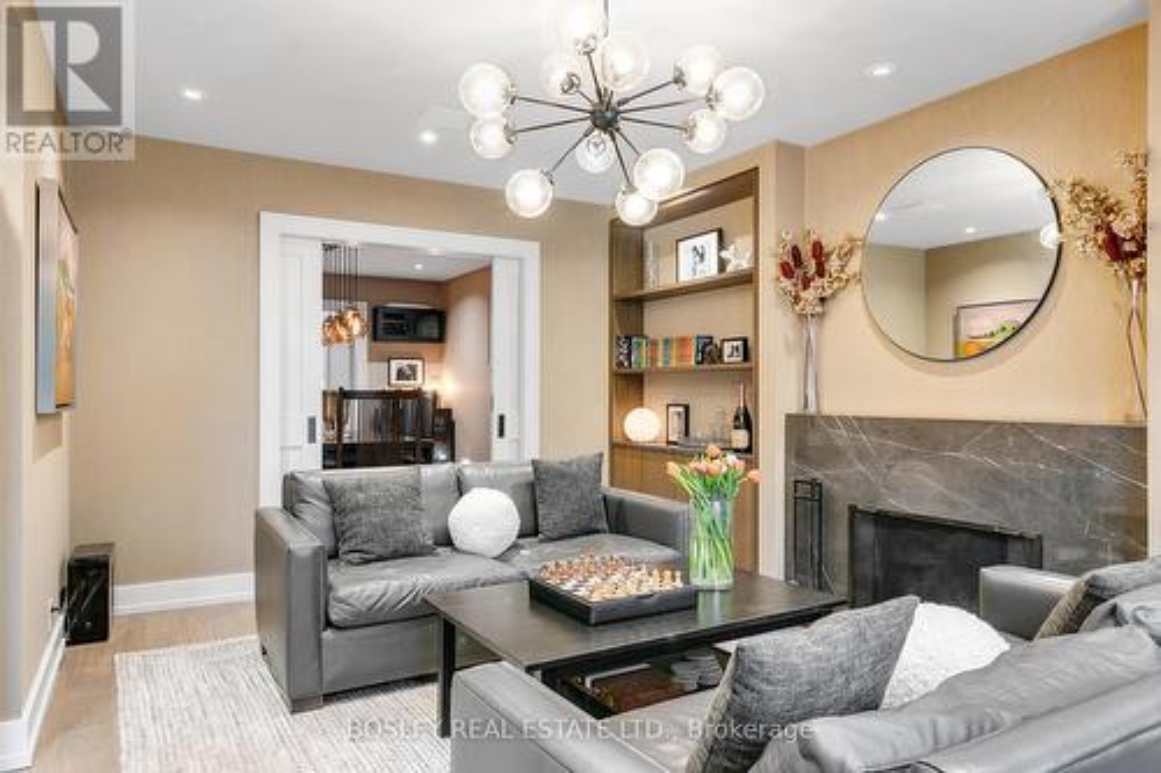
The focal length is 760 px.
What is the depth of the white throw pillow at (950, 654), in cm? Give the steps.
Edge pixels: (879, 708), (1011, 644)
True span: about 29.1 cm
Span in the image = sqrt((1011 - 879)^2 + (708 - 644)^2) = 147 px
Depth = focal length * true span / span in the image = 760 * 29.1 / 147 = 150.4 cm
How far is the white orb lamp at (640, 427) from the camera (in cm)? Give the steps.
Edge pixels: (622, 425), (662, 425)
True span: about 29.7 cm
Span in the image = 662 - 622 = 40 px
Depth = focal length * true span / span in the image = 760 * 29.7 / 40 = 564.3 cm
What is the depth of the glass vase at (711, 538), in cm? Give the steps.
Edge pixels: (712, 498), (712, 590)
True span: about 33.6 cm
Span in the image = 590 - 498 = 92 px
Depth = focal length * true span / span in the image = 760 * 33.6 / 92 = 277.6 cm
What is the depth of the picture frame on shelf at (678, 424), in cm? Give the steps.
Edge pixels: (678, 402), (677, 445)
True span: about 30.9 cm
Span in the image = sqrt((678 - 677)^2 + (445 - 402)^2) = 43 px
Depth = focal length * true span / span in the image = 760 * 30.9 / 43 = 546.1 cm
